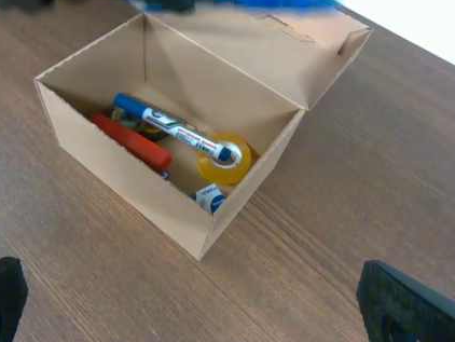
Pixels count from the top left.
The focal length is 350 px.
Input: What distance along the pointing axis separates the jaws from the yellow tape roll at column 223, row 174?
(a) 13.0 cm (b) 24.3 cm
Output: b
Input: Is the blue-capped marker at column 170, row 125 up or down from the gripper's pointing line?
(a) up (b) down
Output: b
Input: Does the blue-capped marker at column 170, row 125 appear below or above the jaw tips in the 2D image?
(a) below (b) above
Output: b
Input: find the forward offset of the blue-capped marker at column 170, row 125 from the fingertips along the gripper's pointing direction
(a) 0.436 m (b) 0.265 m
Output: b
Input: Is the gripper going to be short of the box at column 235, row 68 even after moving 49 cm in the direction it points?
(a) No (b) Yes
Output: a
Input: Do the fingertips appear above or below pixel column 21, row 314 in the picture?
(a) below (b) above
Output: b
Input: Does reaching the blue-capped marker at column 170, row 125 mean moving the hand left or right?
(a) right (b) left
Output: b
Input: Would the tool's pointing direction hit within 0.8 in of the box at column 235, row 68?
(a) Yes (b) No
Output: b
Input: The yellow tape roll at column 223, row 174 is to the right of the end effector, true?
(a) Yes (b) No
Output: a
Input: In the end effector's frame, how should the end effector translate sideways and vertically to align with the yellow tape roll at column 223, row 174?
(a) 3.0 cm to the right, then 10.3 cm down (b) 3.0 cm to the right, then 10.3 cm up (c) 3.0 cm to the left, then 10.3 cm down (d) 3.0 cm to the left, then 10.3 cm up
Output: a
